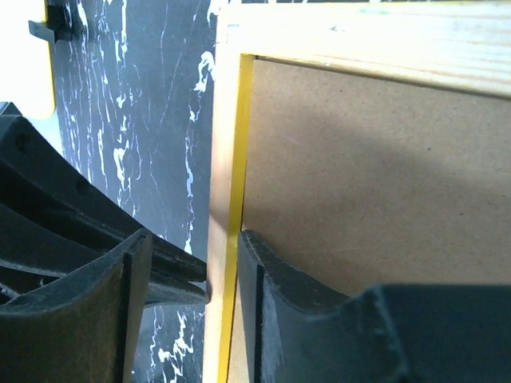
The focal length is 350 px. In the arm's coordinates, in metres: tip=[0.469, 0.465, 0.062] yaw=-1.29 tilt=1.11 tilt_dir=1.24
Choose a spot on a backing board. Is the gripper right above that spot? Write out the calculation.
Backing board: at (390, 175)
Where the gripper would land: (221, 228)
Error right in the picture ≈ 0.069 m
Error up in the picture ≈ 0.040 m
Picture right, in the arm's axes = (cos(yaw), sin(yaw)) = (cos(-1.29), sin(-1.29)) = (0.277, -0.961)
Picture up, in the arm's axes = (-sin(yaw), cos(yaw)) = (0.961, 0.277)
Move = error right × picture right + error up × picture up = 0.069 × (0.277, -0.961) + 0.040 × (0.961, 0.277) = (0.058, -0.055) m
Goal = tip + move = (0.469, 0.465) + (0.058, -0.055) = (0.527, 0.410) m
Distance to move = √(0.058² + (-0.055)²) = 0.080 m
Lined up (within 0.02 m)? 0.080 ≥ 0.02, so no
